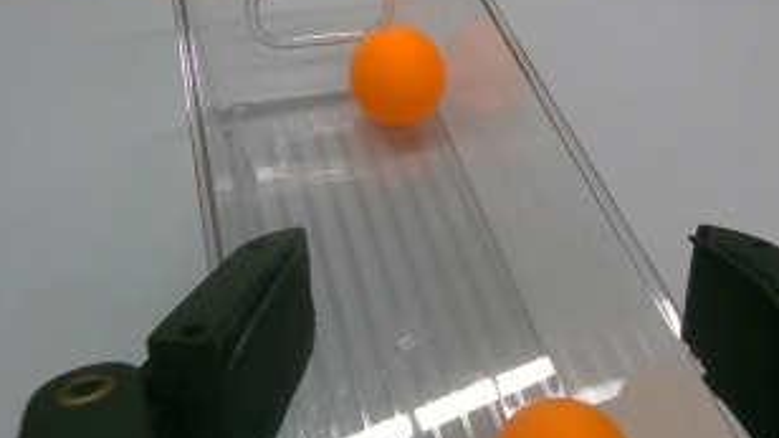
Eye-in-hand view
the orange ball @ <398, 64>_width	38 mm
